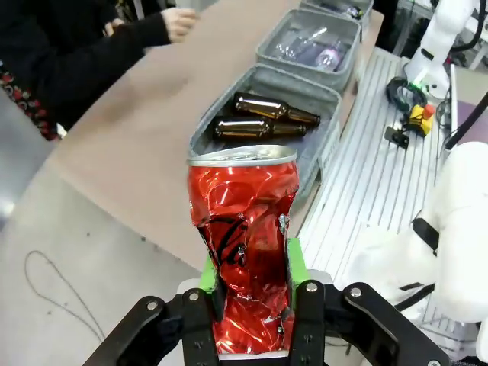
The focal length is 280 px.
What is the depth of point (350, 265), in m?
0.599
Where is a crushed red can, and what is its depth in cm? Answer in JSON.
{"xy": [242, 188], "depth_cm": 11.9}
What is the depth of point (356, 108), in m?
0.826
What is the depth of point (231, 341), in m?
0.131
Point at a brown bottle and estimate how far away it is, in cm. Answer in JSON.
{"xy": [248, 103], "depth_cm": 57.0}
